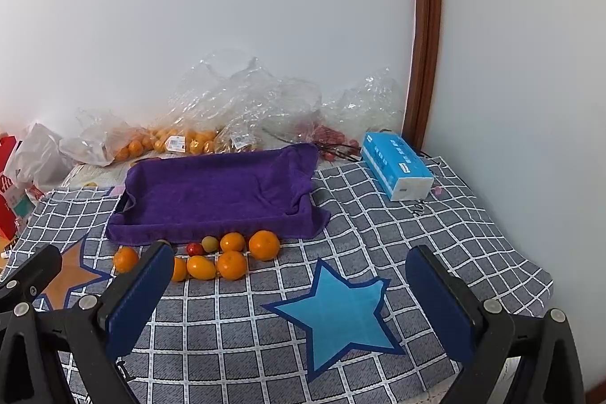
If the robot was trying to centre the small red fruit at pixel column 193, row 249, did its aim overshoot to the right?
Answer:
yes
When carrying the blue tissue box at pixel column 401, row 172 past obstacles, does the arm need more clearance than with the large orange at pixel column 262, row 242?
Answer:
yes
